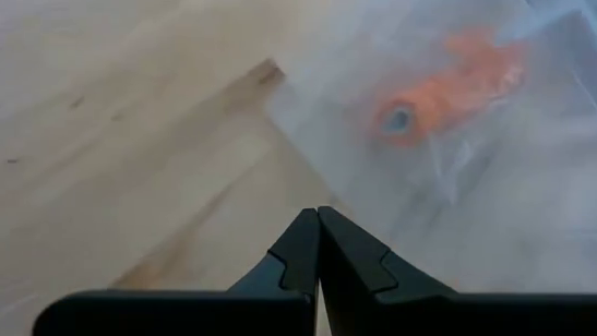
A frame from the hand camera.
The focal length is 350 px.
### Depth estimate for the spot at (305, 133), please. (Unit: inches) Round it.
9

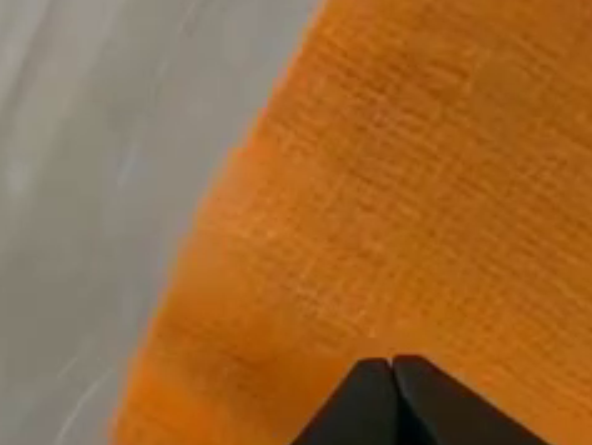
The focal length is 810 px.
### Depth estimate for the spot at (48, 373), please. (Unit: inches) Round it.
6

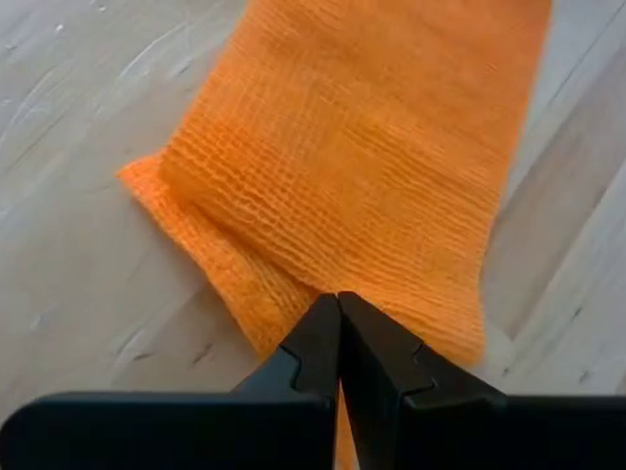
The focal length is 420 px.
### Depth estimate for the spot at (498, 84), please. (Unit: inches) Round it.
6

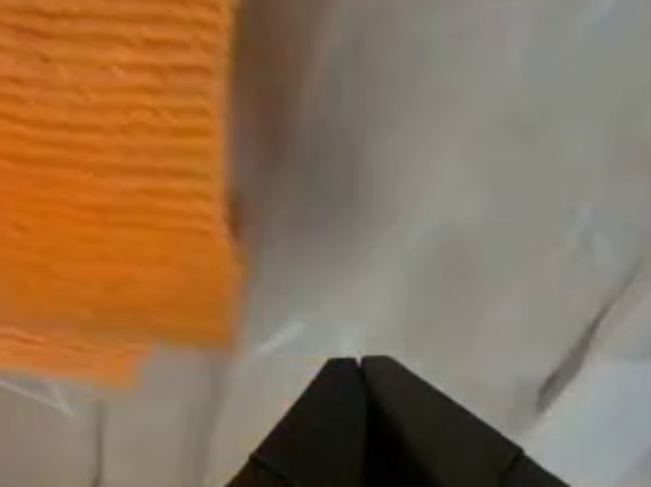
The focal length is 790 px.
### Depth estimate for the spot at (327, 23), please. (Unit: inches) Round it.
4

